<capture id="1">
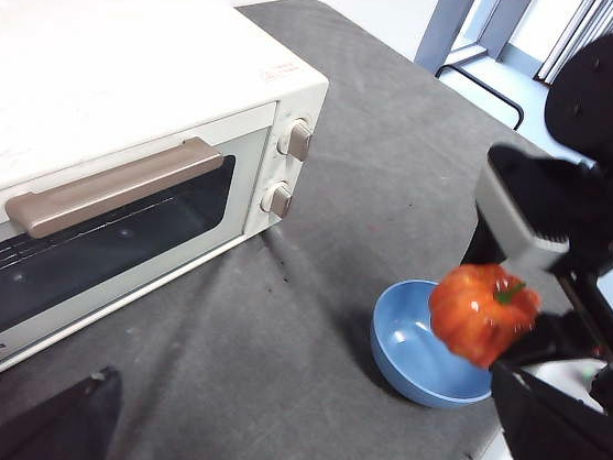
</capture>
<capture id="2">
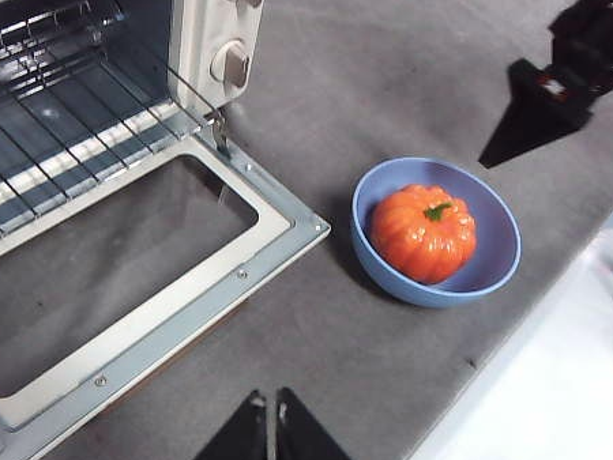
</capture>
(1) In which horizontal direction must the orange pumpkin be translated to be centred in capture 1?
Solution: left
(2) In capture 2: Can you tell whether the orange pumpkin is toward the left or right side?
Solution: right
